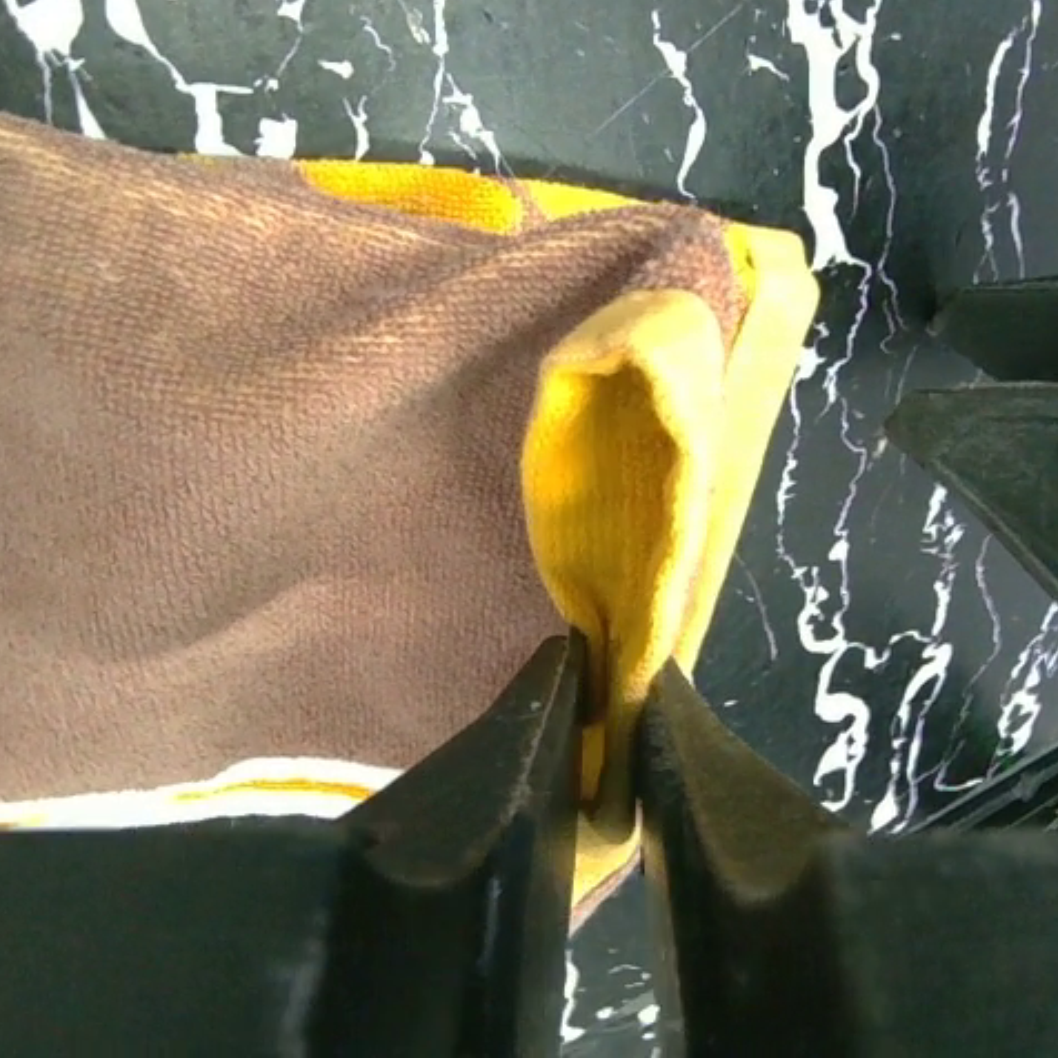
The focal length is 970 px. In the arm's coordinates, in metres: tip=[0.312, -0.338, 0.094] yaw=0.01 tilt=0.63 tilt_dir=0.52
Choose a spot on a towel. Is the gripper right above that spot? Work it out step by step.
Towel: at (194, 441)
Where the gripper would land: (467, 507)
Error right in the picture ≈ -0.044 m
Error up in the picture ≈ 0.025 m
Picture right, in the arm's axes = (cos(yaw), sin(yaw)) = (cos(0.01), sin(0.01)) = (1.000, 0.010)
Picture up, in the arm's axes = (-sin(yaw), cos(yaw)) = (-0.010, 1.000)
Move = error right × picture right + error up × picture up = -0.044 × (1.000, 0.010) + 0.025 × (-0.010, 1.000) = (-0.044, 0.025) m
New position = tip + move = (0.312, -0.338) + (-0.044, 0.025) = (0.268, -0.313) m
Length of the move = √((-0.044)² + 0.025²) = 0.051 m
Lined up (within 0.02 m)? 0.051 ≥ 0.02, so no
